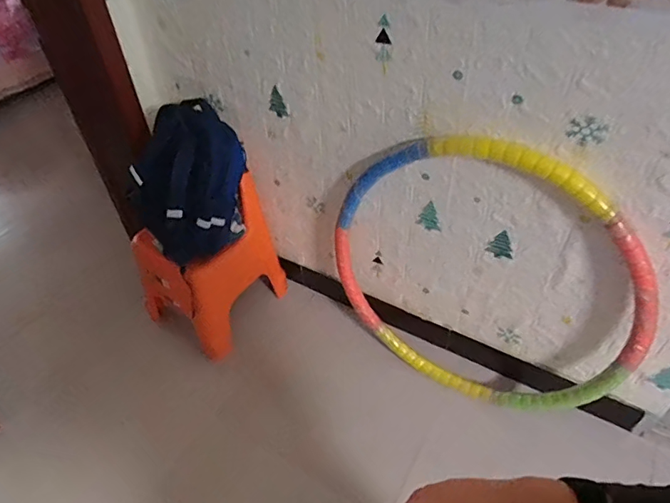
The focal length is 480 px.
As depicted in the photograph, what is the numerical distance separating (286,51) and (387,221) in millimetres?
579

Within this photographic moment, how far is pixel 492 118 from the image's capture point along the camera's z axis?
1.101m

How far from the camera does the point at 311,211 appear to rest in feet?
5.477

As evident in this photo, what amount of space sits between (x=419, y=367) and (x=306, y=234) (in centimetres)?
62.2

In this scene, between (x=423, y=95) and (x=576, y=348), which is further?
(x=576, y=348)

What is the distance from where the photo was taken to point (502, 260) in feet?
4.474

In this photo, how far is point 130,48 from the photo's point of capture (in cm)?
155.7

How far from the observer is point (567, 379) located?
154.1 centimetres

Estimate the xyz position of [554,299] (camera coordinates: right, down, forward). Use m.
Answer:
(0.612, 0.133, 1.350)

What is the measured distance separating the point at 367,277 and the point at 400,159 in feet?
1.846

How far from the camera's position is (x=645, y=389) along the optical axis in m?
1.393

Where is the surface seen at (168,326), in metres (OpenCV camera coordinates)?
(-0.651, 0.291, 1.872)

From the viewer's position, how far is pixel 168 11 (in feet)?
4.625

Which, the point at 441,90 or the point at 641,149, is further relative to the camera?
the point at 441,90

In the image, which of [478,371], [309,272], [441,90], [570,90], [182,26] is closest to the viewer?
[570,90]

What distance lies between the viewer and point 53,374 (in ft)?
6.283

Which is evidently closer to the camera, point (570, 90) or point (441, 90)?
point (570, 90)

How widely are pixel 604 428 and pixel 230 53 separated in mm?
1692

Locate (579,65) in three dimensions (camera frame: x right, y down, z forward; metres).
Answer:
(0.476, -0.362, 0.934)

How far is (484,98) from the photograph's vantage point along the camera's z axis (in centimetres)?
107.7

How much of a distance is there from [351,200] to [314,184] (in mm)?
222

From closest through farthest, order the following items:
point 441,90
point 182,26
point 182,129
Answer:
1. point 441,90
2. point 182,129
3. point 182,26

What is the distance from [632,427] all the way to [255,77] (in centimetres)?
160.9
